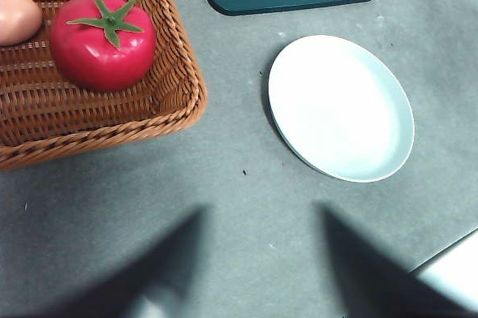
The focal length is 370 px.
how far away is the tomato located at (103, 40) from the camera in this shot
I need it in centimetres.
28.1 cm

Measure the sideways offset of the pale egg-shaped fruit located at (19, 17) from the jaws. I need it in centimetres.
left 20.0 cm

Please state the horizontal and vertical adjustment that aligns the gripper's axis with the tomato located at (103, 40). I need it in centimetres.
left 12.2 cm, then up 3.2 cm

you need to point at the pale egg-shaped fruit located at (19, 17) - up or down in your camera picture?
up

